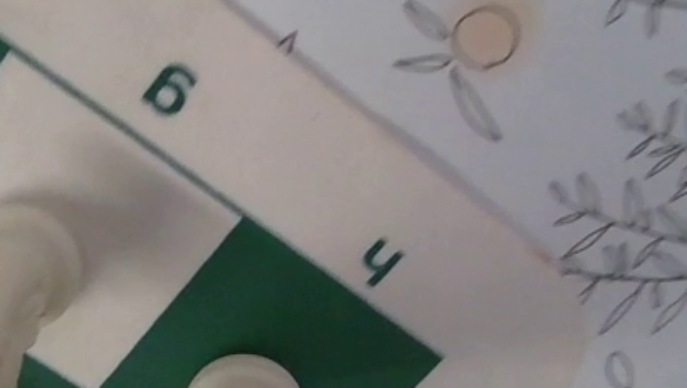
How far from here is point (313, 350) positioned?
10.7 cm

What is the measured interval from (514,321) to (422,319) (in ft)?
0.045

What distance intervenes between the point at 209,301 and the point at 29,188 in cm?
3.0

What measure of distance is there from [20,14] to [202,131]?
0.089ft

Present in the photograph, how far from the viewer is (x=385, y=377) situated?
0.361ft

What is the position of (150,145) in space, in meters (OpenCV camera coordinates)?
(-0.026, -0.006, 0.093)

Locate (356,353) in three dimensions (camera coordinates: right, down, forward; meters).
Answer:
(0.002, 0.024, 0.108)

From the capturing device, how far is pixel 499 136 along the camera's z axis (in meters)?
0.102

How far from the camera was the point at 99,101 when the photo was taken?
0.091 metres

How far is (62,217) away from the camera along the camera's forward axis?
9.5cm

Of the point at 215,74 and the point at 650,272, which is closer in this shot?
the point at 215,74

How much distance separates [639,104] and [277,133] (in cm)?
4.9

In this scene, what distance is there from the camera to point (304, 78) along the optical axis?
0.094 metres

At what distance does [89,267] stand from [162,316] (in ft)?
0.041

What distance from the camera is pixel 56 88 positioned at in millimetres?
89

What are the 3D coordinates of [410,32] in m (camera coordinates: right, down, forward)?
(0.008, -0.021, 0.095)

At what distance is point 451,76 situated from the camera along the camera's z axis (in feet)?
0.322

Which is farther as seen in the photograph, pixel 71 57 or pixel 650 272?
pixel 650 272

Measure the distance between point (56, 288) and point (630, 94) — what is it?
8.1cm

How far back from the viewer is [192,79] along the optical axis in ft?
0.301
